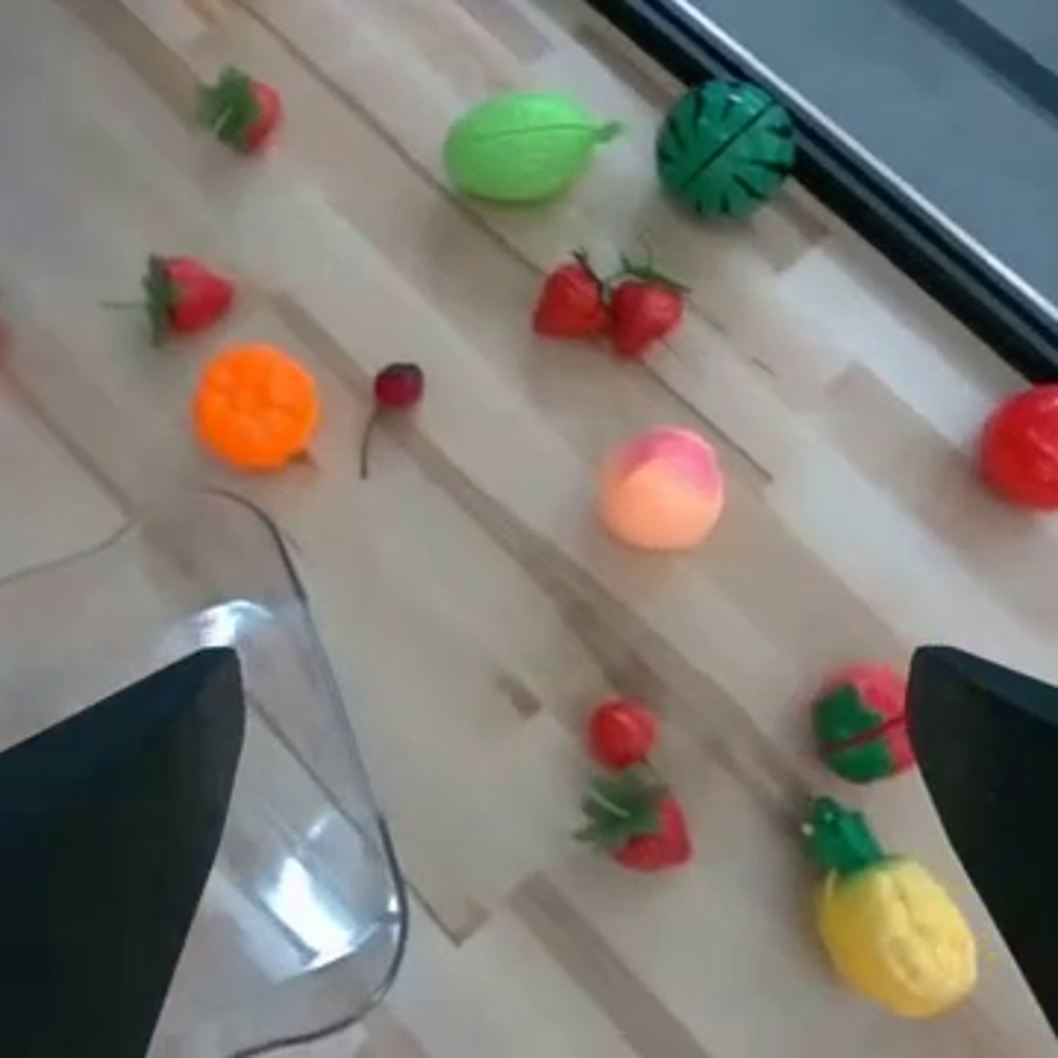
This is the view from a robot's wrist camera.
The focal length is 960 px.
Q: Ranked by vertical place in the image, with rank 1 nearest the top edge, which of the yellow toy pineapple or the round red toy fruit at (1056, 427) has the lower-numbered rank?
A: the round red toy fruit
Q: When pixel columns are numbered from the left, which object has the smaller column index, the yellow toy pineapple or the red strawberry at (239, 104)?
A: the red strawberry
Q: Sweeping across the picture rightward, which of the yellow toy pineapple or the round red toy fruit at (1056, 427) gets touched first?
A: the yellow toy pineapple
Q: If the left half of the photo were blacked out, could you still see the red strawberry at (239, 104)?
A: no
